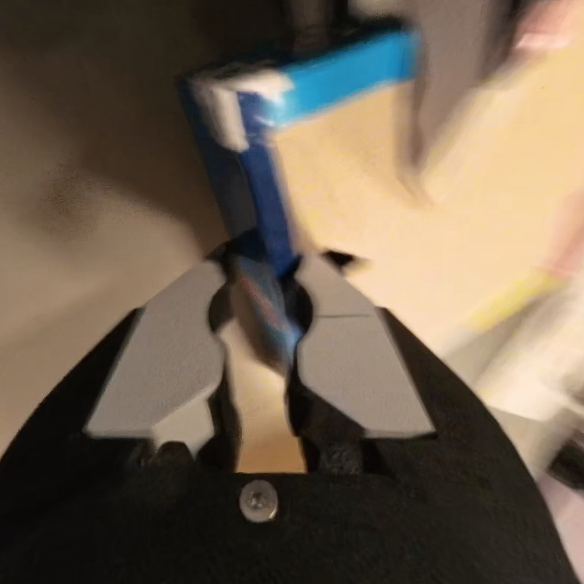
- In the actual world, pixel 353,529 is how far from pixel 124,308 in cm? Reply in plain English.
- Straight-line distance, pixel 353,529 to pixel 124,308: 13.4 centimeters.
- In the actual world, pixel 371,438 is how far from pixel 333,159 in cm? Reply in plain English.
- Straight-line distance, pixel 371,438 to pixel 333,159: 7.5 centimeters.
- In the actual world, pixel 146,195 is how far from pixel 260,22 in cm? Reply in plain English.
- Straight-line distance, pixel 146,195 to pixel 260,22: 8.2 centimeters.
